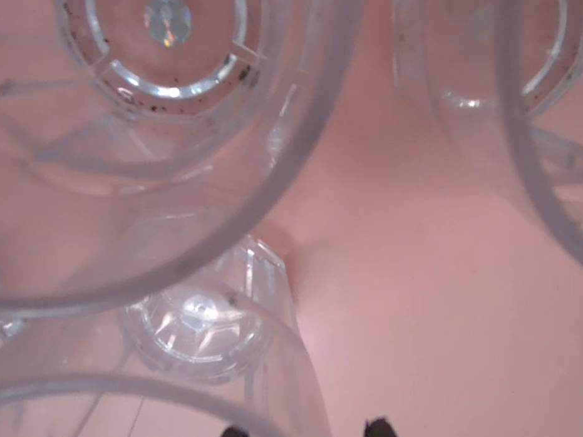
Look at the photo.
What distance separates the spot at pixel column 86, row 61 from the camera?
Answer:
Looks like 0.129 m.
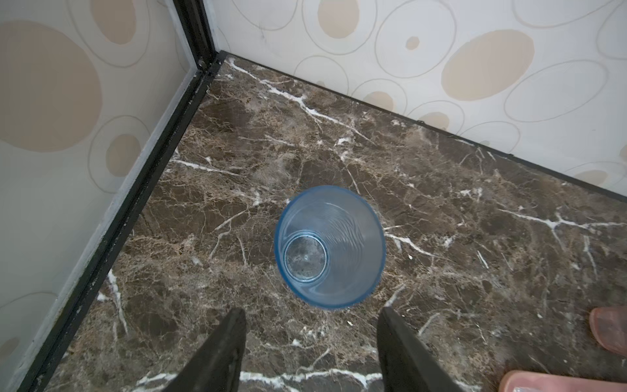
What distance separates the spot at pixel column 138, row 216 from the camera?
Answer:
Looks like 0.272 m.
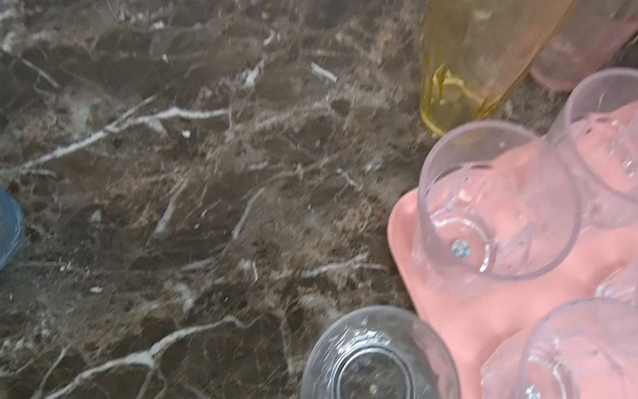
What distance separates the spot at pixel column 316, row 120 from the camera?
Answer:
Looks like 0.322 m.
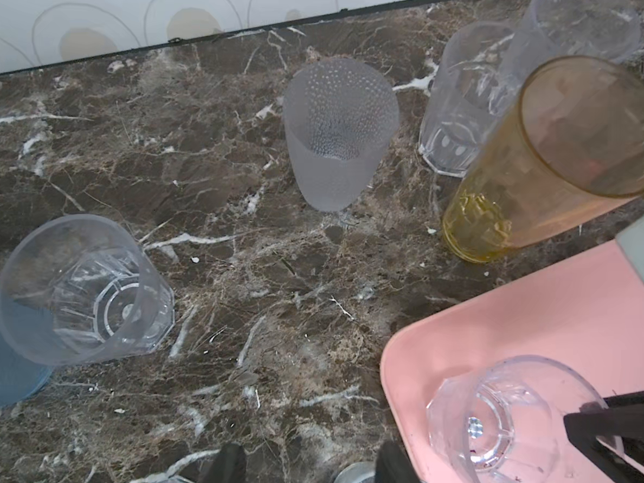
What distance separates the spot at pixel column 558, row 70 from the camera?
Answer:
Looks like 0.213 m.
